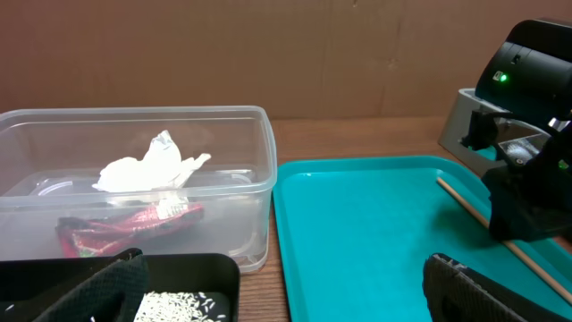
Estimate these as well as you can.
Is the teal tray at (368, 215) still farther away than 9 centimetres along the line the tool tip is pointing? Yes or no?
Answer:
Yes.
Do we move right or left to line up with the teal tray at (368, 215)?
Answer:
The teal tray at (368, 215)? right.
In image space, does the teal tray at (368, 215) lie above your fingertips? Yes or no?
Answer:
Yes.
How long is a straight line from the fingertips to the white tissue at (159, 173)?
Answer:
29.1 centimetres, roughly.
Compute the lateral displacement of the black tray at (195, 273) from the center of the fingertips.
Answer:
Something like 8.0 centimetres to the left.
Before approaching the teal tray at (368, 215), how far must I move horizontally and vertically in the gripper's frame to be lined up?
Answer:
The alignment correction needed for the teal tray at (368, 215) in the gripper's own frame is 10.4 centimetres to the right and 15.1 centimetres down.
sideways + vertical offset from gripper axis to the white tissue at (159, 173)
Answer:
Shift 15.1 centimetres to the left and 9.1 centimetres down.
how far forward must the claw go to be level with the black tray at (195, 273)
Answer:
Something like 11.5 centimetres.
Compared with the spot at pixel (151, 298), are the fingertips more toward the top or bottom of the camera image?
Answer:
The fingertips are nearer the top of the camera image than the spot at pixel (151, 298).
